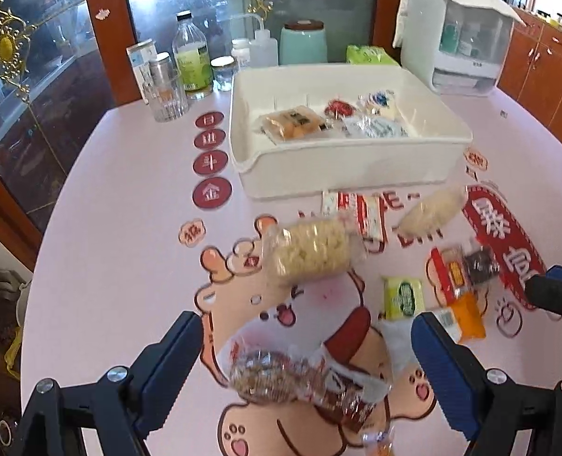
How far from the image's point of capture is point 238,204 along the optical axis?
367mm

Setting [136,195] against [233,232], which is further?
[136,195]

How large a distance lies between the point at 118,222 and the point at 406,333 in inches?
15.02

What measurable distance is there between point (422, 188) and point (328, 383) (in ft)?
0.96

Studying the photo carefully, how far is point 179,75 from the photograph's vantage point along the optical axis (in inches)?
20.85

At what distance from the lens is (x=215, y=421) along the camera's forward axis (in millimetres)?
211

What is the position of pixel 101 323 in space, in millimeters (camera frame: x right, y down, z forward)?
(-209, 106, 273)

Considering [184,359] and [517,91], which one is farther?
[517,91]

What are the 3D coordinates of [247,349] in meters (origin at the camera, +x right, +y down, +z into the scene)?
(-0.033, 0.114, 0.254)

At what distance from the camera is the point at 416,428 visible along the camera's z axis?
0.628ft

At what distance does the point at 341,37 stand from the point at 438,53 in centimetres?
27.1

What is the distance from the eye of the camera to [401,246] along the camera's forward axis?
1.030ft

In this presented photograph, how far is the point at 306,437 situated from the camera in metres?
0.20

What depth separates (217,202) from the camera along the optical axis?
0.37 m

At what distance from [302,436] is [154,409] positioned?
0.629 feet

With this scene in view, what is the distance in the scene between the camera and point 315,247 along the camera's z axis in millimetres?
284

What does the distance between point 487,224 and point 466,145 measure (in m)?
0.11

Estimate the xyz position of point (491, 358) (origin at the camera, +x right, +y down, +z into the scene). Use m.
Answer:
(0.218, 0.136, 0.218)

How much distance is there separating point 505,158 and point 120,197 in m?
0.68

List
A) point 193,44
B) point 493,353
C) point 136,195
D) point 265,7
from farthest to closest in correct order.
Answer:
1. point 265,7
2. point 193,44
3. point 136,195
4. point 493,353

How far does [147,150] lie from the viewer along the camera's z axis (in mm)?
465

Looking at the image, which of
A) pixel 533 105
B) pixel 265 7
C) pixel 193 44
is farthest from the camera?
pixel 533 105

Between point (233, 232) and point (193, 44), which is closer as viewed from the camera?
point (233, 232)
